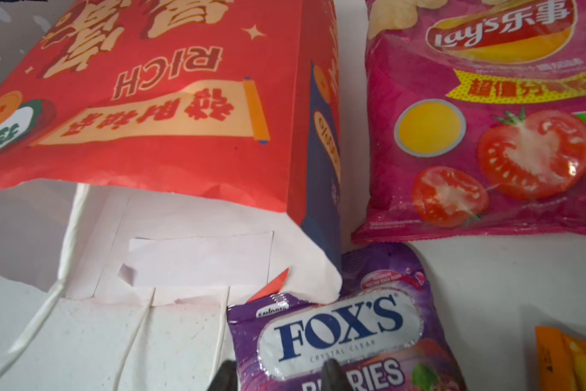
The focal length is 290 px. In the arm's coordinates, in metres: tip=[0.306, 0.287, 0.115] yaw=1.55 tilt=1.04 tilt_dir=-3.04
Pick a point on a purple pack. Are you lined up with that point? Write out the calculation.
Purple pack: pixel (348, 355)
Where the gripper would land if it went straight down: (303, 383)
Offset right in the picture ≈ 0.026 m
Offset up in the picture ≈ 0.013 m
Picture right, in the arm's axes = (cos(yaw), sin(yaw)) = (cos(1.55), sin(1.55)) = (0.021, 1.000)
Picture up, in the arm's axes = (-sin(yaw), cos(yaw)) = (-1.000, 0.021)
Move = offset right · picture right + offset up · picture up = 0.026 · (0.021, 1.000) + 0.013 · (-1.000, 0.021) = (-0.012, 0.026) m
New position = tip + move = (0.306, 0.287) + (-0.012, 0.026) = (0.294, 0.313) m
Distance to move = √((-0.012)² + 0.026²) = 0.029 m
Lined up (within 0.02 m)? 0.029 ≥ 0.02, so no
